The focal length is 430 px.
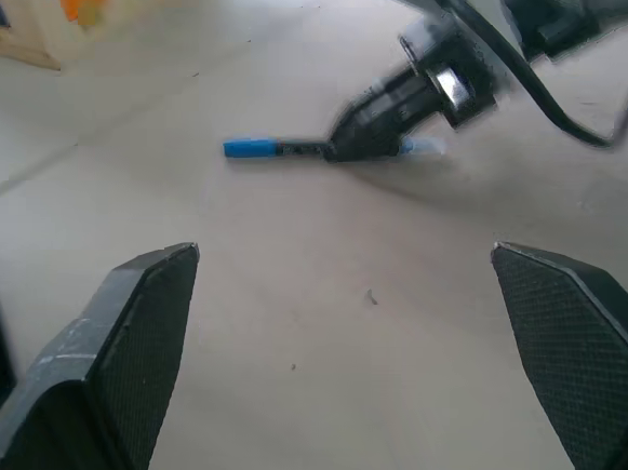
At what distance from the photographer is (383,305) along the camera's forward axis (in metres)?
0.196

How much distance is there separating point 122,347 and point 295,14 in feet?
1.443

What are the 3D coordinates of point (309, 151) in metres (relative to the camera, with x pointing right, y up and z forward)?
(-0.003, 0.052, 0.268)

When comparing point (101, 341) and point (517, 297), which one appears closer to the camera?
point (101, 341)

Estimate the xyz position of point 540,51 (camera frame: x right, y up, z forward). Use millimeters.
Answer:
(122, 99, 229)

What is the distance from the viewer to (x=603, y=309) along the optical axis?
6.8cm

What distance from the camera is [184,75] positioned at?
333 mm

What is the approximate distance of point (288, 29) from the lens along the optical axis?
40.4 cm

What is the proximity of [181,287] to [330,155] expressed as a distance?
0.623 feet

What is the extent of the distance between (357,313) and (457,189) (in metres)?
0.112

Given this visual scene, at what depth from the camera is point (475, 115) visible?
0.239 metres

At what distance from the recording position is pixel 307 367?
0.172 metres

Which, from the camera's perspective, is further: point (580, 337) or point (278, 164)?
point (278, 164)

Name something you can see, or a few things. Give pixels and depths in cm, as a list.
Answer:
- pen (254, 148): 26.4 cm

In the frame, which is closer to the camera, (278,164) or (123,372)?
(123,372)

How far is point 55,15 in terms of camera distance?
310 millimetres

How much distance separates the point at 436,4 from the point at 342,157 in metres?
0.096

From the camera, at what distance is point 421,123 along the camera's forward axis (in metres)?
0.249
